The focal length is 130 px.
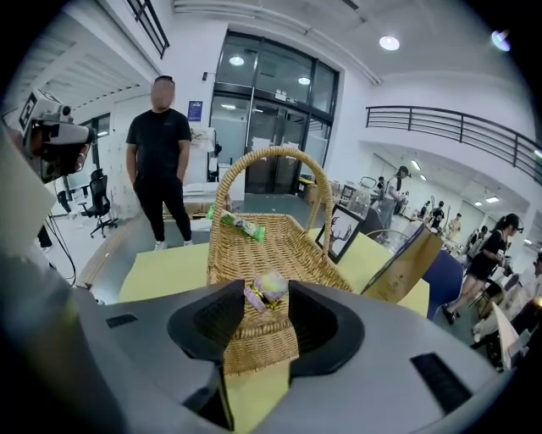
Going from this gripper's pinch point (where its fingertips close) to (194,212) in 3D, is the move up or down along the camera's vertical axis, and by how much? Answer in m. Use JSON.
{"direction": "up", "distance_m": 0.152}

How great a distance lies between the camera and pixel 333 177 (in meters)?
3.760

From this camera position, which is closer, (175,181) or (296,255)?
(296,255)

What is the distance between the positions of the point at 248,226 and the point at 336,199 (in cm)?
372.9

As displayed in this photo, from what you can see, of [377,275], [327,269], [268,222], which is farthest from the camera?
[377,275]

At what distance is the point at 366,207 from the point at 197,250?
2.184 feet

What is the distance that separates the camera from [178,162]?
84.4 cm

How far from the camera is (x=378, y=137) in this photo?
2847mm

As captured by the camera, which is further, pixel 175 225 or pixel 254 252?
pixel 175 225

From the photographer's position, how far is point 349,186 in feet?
10.521

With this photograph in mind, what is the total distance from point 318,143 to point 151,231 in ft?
14.928

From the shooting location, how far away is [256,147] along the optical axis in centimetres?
299.5

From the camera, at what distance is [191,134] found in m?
1.934

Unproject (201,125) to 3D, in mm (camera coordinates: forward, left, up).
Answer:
(2130, 1382, 1912)

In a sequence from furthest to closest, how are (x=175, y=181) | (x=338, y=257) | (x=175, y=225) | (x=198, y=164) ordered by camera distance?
(x=198, y=164)
(x=175, y=225)
(x=175, y=181)
(x=338, y=257)

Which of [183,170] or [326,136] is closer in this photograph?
[183,170]

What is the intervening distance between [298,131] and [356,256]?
3.649m

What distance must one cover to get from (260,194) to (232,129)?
5.996ft

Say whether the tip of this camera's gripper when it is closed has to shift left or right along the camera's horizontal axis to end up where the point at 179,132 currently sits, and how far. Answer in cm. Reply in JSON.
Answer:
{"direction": "left", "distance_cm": 66.8}

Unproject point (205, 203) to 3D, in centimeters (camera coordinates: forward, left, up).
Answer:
(190.1, 100.6, 23.2)

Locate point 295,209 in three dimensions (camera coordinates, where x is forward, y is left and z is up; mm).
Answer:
(2968, -634, 204)

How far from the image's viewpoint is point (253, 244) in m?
0.221

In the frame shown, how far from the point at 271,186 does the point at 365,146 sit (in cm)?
374.7

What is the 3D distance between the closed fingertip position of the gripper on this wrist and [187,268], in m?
0.369

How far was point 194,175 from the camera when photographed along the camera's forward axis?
8.493 ft

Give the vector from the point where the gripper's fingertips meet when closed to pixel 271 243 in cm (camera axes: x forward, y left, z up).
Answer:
(12.5, -1.1, 0.7)

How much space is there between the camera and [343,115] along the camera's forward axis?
2869mm
